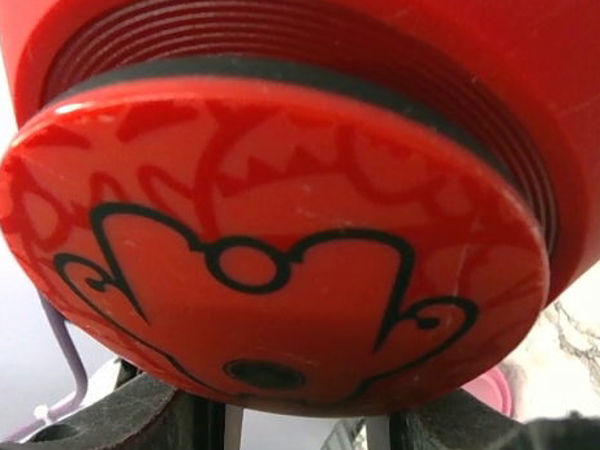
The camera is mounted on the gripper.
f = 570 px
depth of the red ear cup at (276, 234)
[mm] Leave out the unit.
63
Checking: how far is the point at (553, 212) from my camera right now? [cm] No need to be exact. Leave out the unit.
7
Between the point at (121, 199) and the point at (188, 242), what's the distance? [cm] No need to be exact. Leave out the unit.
1
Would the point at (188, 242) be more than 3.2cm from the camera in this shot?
Yep.
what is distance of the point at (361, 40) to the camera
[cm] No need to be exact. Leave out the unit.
6
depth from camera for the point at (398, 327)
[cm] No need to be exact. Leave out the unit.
7
